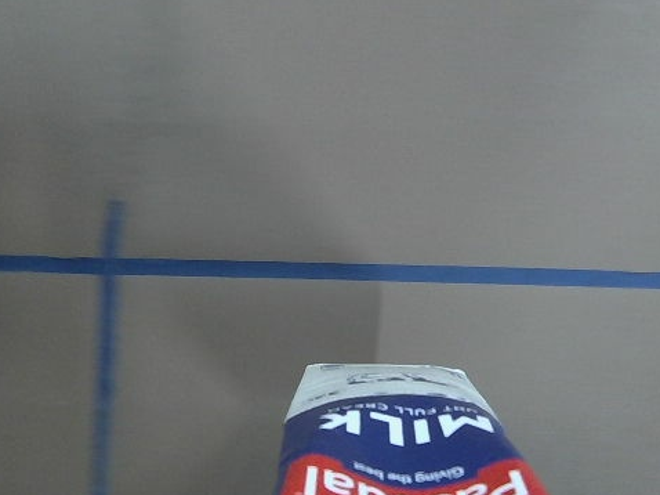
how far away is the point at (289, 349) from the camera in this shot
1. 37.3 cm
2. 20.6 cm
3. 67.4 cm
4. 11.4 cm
1.

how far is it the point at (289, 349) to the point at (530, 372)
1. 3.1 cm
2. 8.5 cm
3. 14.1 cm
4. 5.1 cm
3.

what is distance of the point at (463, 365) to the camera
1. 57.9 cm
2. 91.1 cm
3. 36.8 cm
3.

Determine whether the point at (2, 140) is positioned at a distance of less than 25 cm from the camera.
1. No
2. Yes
1.

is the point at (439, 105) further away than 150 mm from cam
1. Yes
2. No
1.

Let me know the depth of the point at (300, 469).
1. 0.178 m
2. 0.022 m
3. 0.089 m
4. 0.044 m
1.

